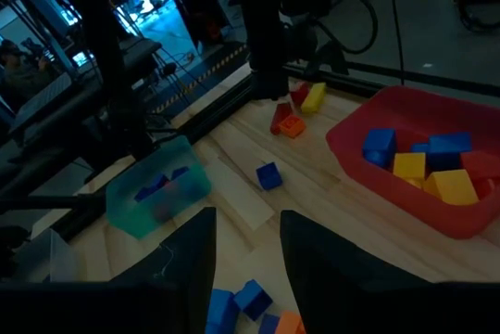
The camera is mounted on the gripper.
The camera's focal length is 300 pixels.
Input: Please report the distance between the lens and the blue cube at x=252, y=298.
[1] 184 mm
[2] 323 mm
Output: [2]
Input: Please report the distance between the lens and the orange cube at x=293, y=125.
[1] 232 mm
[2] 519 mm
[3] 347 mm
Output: [2]
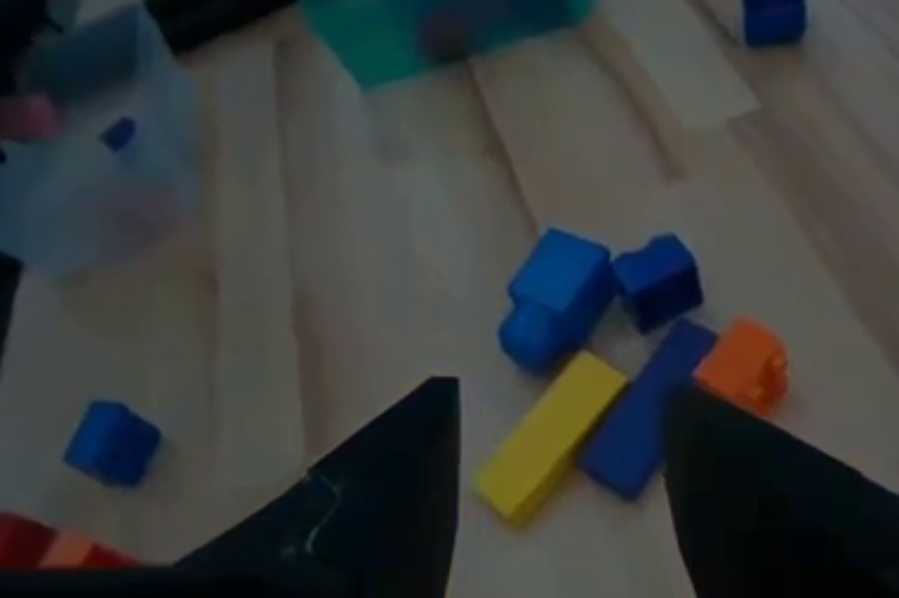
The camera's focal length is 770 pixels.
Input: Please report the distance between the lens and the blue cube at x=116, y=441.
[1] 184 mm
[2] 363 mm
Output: [2]
